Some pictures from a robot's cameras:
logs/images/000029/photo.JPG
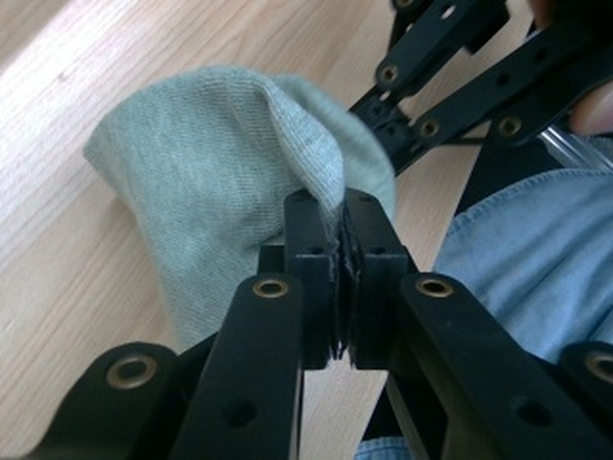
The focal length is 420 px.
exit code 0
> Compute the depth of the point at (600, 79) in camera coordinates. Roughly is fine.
about 0.10 meters
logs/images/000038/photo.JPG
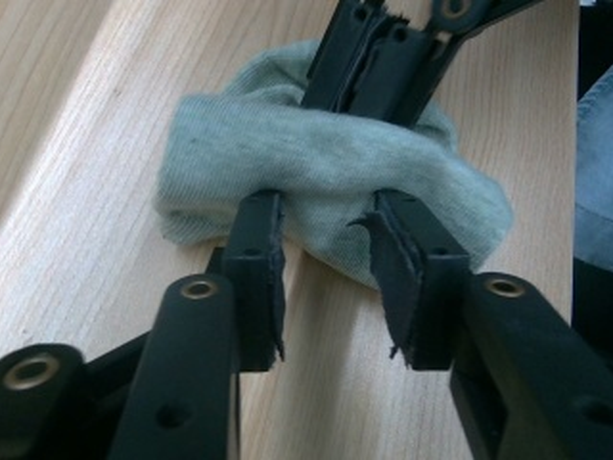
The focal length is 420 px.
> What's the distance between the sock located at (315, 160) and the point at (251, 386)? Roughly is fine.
about 0.07 meters
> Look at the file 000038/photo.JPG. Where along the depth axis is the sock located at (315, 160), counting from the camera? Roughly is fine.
about 0.09 meters
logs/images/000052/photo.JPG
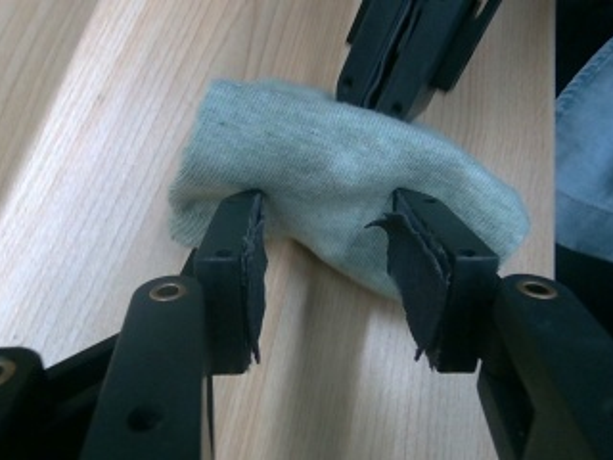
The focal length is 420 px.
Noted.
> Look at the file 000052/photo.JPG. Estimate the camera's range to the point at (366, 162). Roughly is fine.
about 0.10 meters
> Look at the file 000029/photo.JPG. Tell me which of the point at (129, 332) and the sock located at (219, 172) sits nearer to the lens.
the sock located at (219, 172)
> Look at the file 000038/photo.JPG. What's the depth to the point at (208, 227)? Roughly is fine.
about 0.12 meters
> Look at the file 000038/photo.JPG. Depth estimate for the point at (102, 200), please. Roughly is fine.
about 0.13 meters
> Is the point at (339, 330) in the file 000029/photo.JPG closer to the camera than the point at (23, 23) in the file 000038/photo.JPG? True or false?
true
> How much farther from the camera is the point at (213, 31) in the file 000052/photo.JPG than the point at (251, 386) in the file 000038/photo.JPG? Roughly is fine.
0.04 meters
